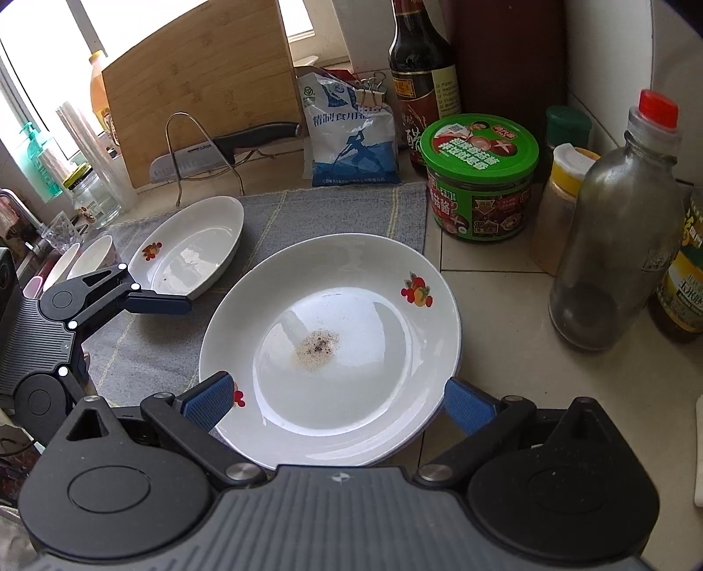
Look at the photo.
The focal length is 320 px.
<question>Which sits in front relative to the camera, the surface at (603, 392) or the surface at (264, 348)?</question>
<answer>surface at (603, 392)</answer>
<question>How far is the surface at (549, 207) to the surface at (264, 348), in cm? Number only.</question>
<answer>24.7</answer>
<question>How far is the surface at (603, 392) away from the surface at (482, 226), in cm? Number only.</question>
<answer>16.5</answer>
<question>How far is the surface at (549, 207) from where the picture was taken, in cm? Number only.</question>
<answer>20.1</answer>
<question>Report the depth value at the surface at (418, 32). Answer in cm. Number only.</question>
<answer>22.0</answer>
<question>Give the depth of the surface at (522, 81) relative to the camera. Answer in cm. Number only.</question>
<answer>22.1</answer>
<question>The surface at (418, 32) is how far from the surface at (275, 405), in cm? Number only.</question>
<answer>34.5</answer>
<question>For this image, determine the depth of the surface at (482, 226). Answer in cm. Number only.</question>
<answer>25.2</answer>
